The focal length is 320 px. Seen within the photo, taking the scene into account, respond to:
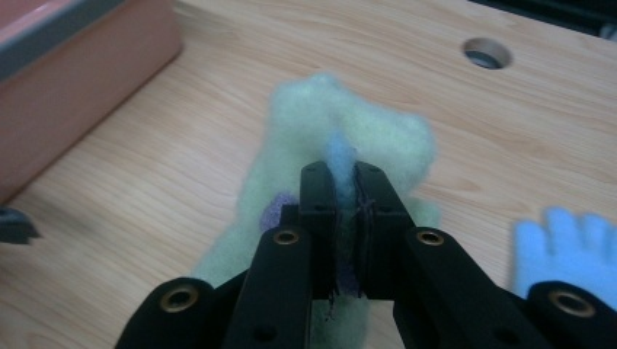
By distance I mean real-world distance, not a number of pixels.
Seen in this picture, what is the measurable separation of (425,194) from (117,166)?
23.4 centimetres

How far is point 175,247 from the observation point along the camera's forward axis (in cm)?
20.9

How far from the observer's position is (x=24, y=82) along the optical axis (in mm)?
194

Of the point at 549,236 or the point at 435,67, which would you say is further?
the point at 435,67

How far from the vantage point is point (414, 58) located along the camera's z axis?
315 mm

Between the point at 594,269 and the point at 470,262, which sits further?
the point at 594,269

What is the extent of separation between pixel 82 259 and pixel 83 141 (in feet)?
0.328

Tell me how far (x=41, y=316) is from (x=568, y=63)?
0.483 m

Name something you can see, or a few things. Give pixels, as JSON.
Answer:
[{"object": "fuzzy pale green mitten", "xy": [342, 127]}]

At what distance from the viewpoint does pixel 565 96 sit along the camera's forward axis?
0.292 m

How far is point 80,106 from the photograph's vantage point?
0.237 metres

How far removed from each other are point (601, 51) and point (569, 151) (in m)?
0.157

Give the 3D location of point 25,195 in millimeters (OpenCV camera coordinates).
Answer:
(-203, 15, 226)

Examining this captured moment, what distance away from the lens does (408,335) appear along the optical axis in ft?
0.223

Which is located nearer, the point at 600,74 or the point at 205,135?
the point at 205,135

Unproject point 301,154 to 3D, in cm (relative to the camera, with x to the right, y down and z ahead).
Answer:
(-0.3, -0.8, 13.6)

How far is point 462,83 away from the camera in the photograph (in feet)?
0.978

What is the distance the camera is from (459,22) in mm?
350
